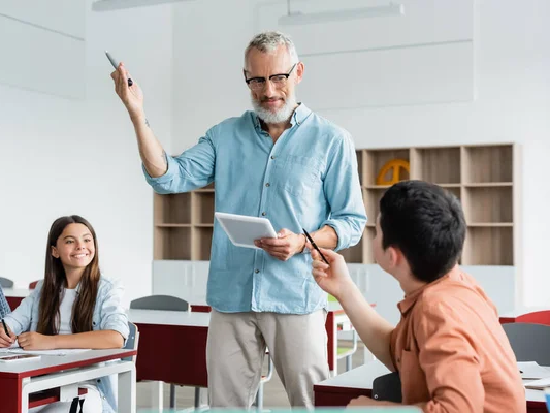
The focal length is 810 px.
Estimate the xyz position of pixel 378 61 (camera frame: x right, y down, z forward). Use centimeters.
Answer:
(103, -144, 809)

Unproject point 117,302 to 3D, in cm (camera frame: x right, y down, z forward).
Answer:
(-59, 36, 304)

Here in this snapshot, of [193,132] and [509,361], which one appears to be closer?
[509,361]

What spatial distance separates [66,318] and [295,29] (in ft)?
19.9

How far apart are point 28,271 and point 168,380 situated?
3.57 meters

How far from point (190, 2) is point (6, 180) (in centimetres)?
336

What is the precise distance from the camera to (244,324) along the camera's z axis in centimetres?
227

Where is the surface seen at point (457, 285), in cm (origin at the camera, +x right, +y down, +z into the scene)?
(35, 15, 156)

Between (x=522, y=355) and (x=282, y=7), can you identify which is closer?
(x=522, y=355)

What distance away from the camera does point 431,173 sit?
785 cm

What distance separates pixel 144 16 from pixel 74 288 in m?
6.12

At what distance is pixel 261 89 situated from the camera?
2284 mm

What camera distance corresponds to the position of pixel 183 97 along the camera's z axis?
30.0 feet

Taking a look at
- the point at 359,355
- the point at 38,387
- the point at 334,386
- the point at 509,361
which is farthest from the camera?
the point at 359,355

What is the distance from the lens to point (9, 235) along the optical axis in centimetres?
692

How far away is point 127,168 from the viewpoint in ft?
27.7

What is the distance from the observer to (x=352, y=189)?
2330 mm

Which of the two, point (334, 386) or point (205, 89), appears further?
point (205, 89)

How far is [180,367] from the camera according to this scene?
3.91 meters

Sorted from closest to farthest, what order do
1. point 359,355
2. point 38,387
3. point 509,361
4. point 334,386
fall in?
point 509,361
point 334,386
point 38,387
point 359,355

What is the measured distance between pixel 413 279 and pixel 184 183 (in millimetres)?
975

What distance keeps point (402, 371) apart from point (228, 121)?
113 centimetres

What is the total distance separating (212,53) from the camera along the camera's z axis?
8.99 m
